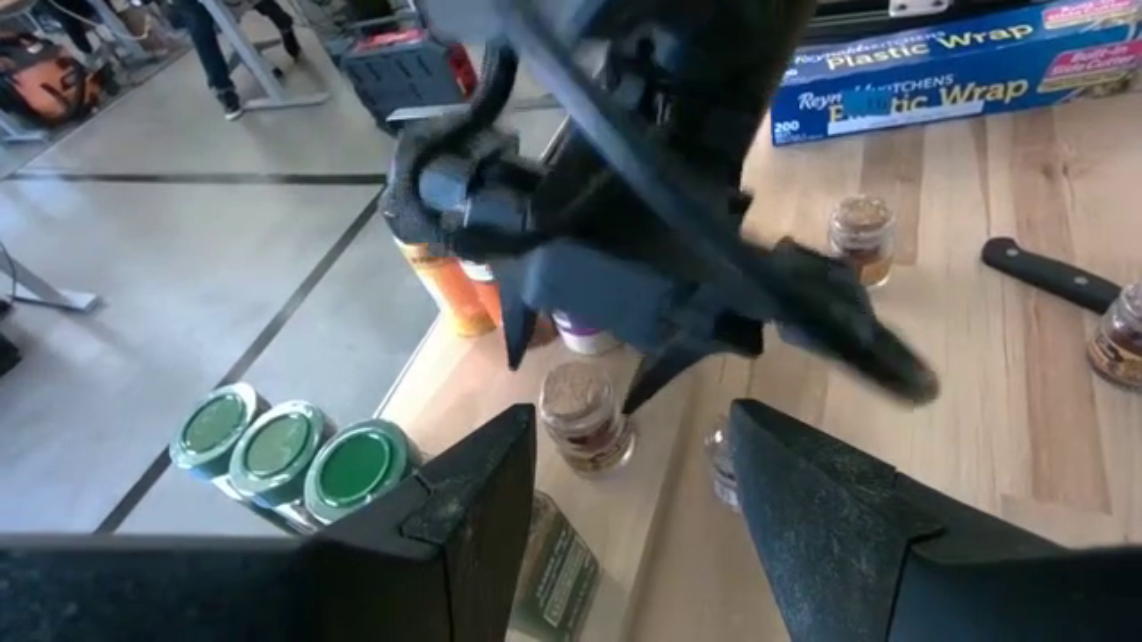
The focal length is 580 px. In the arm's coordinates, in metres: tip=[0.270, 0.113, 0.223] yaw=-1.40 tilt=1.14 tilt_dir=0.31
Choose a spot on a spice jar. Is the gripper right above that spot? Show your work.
Spice jar: at (593, 434)
Spot straight below the gripper: below the image
Offset right in the image: about -0.045 m
Offset up in the image: about 0.097 m
Image right, in the arm's axes = (cos(yaw), sin(yaw)) = (cos(-1.40), sin(-1.40)) = (0.170, -0.985)
Image up, in the arm's axes = (-sin(yaw), cos(yaw)) = (0.985, 0.170)
Move = offset right * image right + offset up * image up = -0.045 * (0.170, -0.985) + 0.097 * (0.985, 0.170) = (0.088, 0.061) m
Goal = tip + move = (0.270, 0.113) + (0.088, 0.061) = (0.358, 0.174) m
Length of the move = sqrt(0.088^2 + 0.061^2) = 0.107 m
Lined up (within 0.02 m)? 0.107 >= 0.02, so no
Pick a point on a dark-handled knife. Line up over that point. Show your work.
Dark-handled knife: at (1044, 273)
Spot straight below the gripper: below the image
Offset right in the image: about 0.226 m
Offset up in the image: about 0.207 m
Image right, in the arm's axes = (cos(yaw), sin(yaw)) = (cos(-1.40), sin(-1.40)) = (0.170, -0.985)
Image up, in the arm's axes = (-sin(yaw), cos(yaw)) = (0.985, 0.170)
Move = offset right * image right + offset up * image up = 0.226 * (0.170, -0.985) + 0.207 * (0.985, 0.170) = (0.242, -0.187) m
Goal = tip + move = (0.270, 0.113) + (0.242, -0.187) = (0.512, -0.074) m
Length of the move = sqrt(0.242^2 + (-0.187)^2) = 0.306 m
Lined up before the move (within 0.02 m)? 0.306 >= 0.02, so no
